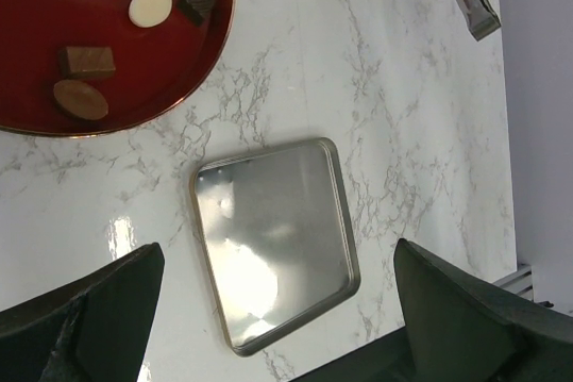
1. To move the red dish located at (9,12) farther from the frame's centre, would a right or left pan of the camera help?
A: left B: right
B: right
2. If this image were projected onto a see-through screen, is the red dish located at (9,12) on the left or right for viewers behind the screen?
A: right B: left
A: right
